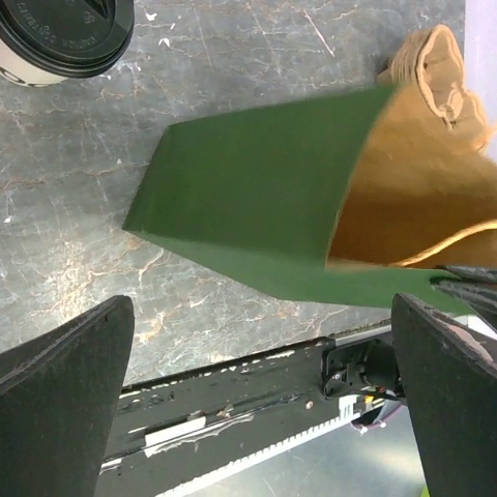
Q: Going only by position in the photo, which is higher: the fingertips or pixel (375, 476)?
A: the fingertips
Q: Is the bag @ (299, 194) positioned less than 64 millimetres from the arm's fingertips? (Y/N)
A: N
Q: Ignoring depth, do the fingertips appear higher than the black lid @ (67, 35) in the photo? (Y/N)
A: N
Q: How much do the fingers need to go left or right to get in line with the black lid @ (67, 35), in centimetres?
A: left by 11.5
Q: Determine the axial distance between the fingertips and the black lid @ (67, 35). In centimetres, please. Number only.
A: 18.8
